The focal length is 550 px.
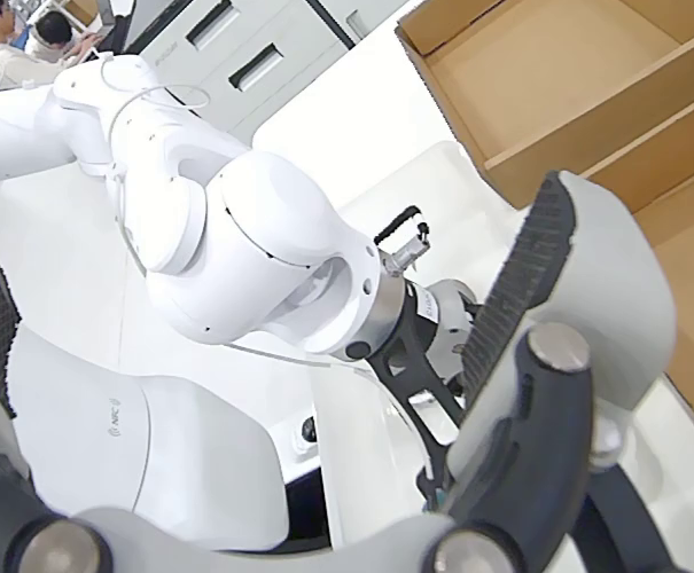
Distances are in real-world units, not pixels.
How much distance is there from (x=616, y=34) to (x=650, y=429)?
1.288 ft

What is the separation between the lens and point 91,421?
0.476 metres

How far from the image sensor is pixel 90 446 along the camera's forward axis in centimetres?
46.6

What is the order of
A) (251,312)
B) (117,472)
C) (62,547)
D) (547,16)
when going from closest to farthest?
(62,547)
(251,312)
(117,472)
(547,16)

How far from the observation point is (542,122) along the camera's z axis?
1.864ft

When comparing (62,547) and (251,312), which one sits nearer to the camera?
(62,547)

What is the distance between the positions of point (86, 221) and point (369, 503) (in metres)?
3.512

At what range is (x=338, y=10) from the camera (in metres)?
0.970

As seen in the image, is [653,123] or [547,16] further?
[547,16]

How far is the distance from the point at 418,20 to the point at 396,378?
1.755 feet

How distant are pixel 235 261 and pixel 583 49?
0.491 meters

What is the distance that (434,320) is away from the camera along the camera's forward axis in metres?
0.360

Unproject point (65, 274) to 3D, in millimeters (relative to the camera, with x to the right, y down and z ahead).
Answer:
(-1770, -53, 3261)

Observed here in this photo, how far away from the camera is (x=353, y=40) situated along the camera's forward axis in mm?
1020

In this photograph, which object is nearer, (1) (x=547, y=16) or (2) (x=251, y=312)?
(2) (x=251, y=312)

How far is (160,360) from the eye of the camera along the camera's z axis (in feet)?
7.490

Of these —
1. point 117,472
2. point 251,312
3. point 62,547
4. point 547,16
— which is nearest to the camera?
point 62,547

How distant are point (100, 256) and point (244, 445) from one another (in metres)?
2.850

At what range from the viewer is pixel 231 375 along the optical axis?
1932 mm

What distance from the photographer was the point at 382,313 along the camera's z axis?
32.6cm

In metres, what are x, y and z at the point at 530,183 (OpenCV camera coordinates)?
(0.161, -0.092, 0.512)

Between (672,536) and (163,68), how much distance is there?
977 millimetres

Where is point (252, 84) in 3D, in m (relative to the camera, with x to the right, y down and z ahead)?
(-0.196, -0.396, 1.038)
